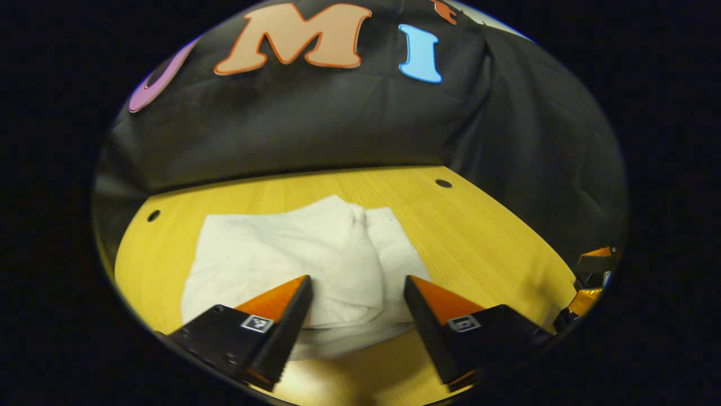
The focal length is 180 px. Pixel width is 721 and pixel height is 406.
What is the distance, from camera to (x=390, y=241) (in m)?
0.24

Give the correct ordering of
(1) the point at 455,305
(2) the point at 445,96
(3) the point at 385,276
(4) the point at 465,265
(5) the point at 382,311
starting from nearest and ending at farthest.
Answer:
(1) the point at 455,305
(5) the point at 382,311
(3) the point at 385,276
(4) the point at 465,265
(2) the point at 445,96

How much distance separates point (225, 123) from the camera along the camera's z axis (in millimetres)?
270

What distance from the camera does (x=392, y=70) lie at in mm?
323

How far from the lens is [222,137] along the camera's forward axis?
0.29 m

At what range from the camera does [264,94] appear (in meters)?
0.27

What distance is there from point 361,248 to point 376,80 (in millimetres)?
420

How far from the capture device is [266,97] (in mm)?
272

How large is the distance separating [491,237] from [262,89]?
59.1cm

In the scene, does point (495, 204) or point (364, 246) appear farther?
point (495, 204)

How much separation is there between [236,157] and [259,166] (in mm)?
67

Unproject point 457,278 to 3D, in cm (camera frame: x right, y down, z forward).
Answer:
(14.1, 11.9, 21.7)

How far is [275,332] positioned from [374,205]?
12.59 inches

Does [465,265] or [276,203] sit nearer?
[465,265]

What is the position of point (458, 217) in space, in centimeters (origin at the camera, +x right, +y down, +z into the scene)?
(21.5, 2.7, 35.1)

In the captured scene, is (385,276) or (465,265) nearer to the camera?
(385,276)

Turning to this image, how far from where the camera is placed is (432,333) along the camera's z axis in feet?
0.23

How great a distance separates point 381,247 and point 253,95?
0.41 metres

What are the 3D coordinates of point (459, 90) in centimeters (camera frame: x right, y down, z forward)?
(33.2, -44.1, 41.4)

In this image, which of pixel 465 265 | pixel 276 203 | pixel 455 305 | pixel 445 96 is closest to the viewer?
pixel 455 305

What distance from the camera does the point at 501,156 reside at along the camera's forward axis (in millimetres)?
497

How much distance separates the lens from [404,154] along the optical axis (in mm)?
520

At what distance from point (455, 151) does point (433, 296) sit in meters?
0.66
